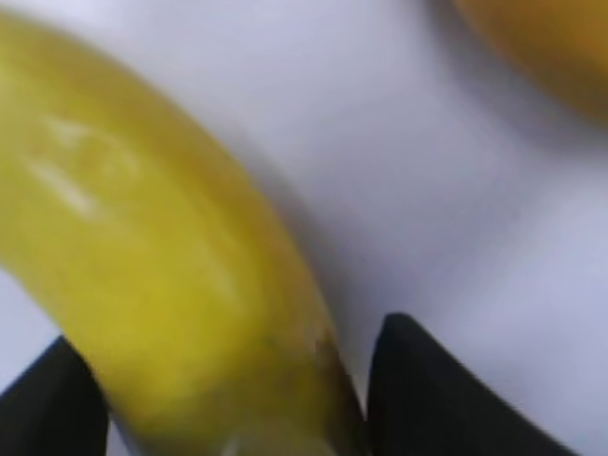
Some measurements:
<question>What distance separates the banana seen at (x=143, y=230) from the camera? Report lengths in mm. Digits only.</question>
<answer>94</answer>
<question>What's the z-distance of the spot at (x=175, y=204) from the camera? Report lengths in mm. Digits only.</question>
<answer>95</answer>
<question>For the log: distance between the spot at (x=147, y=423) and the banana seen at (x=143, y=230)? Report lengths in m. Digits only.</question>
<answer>0.029</answer>
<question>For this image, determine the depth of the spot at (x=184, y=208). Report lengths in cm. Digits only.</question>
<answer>9.5</answer>
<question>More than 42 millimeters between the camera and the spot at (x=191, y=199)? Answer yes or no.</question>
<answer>yes</answer>
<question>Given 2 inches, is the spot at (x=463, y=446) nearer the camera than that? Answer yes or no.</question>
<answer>no</answer>
